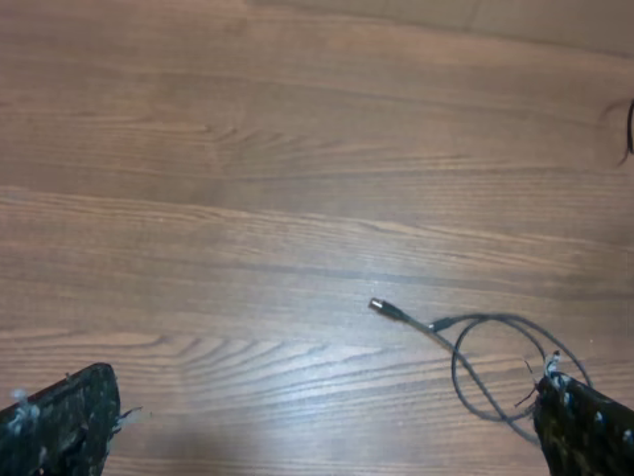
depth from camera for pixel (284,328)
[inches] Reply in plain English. The camera is 19.5 inches from pixel (284,328).
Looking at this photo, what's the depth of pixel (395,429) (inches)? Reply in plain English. It's roughly 18.4 inches from the lens.
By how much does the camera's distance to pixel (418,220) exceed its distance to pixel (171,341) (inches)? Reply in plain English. 3.7 inches more distance.
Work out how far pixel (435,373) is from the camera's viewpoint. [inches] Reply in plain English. The camera is 19.5 inches from pixel (435,373).
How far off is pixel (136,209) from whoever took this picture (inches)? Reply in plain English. I'd say 20.9 inches.
